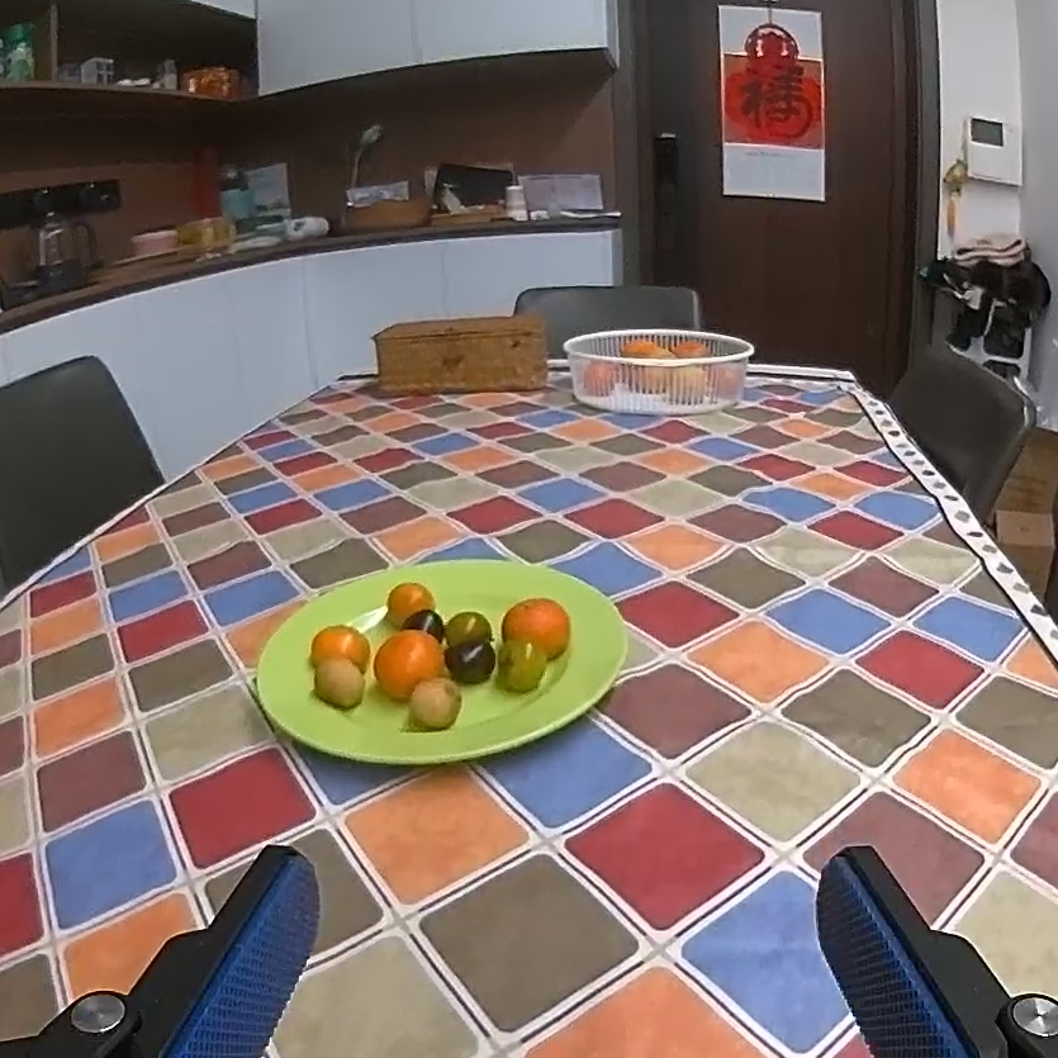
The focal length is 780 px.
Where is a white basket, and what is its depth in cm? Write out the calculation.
Position in the image: (608, 379)
Edges: (571, 369), (746, 374)
Size in pixels = √((746 - 571)² + (374 - 369)²) = 175 px
Real size ≈ 23.3 cm
Distance = focal length × real size / size in pixels = 780 × 23.3 / 175 = 103.9 cm
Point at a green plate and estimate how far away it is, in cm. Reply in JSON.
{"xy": [496, 722], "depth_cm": 40.3}
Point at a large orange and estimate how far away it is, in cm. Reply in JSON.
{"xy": [412, 659], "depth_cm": 42.0}
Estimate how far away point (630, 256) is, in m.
2.102
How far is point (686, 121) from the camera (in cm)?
208.1
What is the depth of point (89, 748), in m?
0.407
